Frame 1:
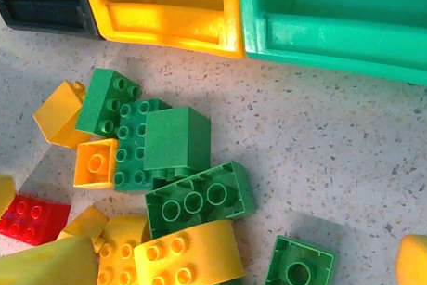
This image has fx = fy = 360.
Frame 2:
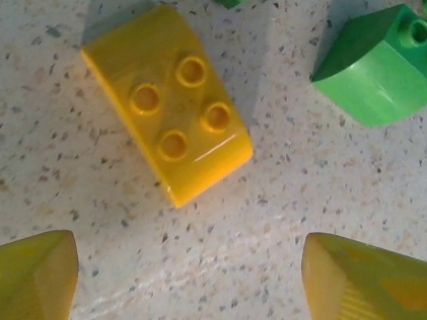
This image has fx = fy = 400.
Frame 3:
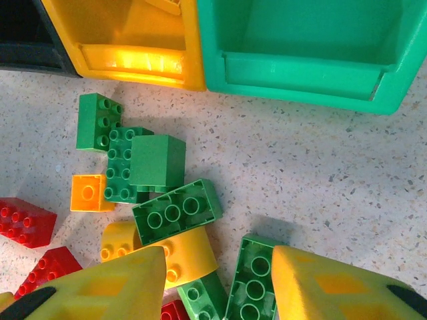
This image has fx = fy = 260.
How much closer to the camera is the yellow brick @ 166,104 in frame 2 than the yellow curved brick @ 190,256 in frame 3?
2.1 inches.
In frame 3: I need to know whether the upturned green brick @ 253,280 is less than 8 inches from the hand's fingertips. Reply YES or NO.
YES.
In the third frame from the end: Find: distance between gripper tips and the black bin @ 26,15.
About 12.3 inches.
